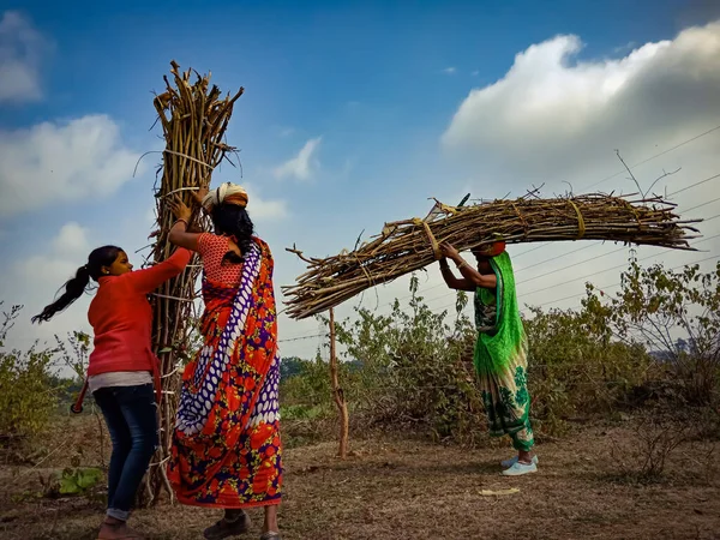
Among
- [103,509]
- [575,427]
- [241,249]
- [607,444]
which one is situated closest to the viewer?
[241,249]

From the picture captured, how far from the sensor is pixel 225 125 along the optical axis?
3.96m

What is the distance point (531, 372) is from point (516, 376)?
2301 mm

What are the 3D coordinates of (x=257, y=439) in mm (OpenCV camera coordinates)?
(-488, 808, 2922)

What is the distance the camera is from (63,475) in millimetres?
4180

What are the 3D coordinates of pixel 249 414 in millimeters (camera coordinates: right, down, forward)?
(-524, 682, 2896)

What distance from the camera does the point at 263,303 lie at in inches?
118

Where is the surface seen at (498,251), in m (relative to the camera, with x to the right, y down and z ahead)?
(1.01, -0.14, 4.46)

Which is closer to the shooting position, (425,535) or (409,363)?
(425,535)

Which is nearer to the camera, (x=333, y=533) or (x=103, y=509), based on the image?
(x=333, y=533)

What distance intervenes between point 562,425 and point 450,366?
1200 mm

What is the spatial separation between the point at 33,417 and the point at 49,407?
0.36m

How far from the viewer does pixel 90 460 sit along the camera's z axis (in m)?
6.03

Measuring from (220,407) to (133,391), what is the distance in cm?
55

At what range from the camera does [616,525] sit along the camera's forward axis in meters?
3.10

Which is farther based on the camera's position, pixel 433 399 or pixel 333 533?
pixel 433 399

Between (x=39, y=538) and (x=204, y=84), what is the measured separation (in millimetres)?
2753

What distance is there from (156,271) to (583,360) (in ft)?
18.0

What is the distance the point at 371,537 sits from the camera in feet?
10.1

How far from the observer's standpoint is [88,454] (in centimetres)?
638

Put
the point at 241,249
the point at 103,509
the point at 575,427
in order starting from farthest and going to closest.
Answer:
1. the point at 575,427
2. the point at 103,509
3. the point at 241,249

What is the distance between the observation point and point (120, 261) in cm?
327

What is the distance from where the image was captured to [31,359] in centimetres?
698
